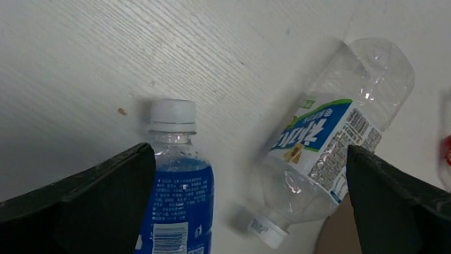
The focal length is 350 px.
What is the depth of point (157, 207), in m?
0.211
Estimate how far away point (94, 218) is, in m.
0.097
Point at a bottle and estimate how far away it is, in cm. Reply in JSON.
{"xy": [359, 93], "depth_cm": 27.5}
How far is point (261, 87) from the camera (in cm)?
30.0
